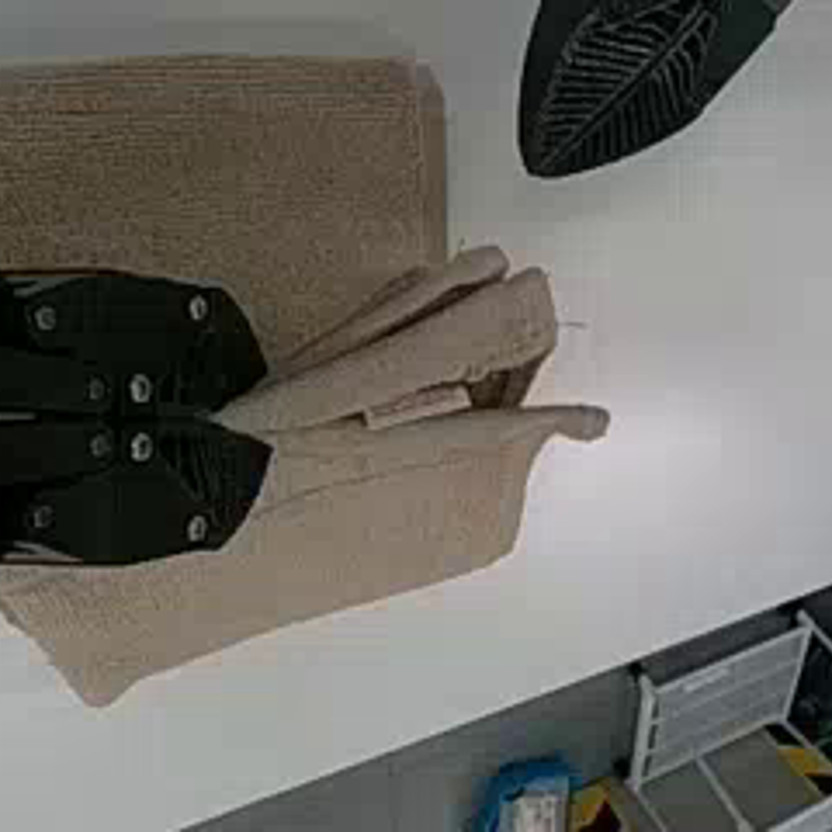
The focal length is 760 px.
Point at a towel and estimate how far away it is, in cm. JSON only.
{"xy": [230, 171], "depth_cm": 25.5}
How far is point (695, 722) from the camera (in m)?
2.028
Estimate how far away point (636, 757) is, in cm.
199.3
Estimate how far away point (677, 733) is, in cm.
201.2
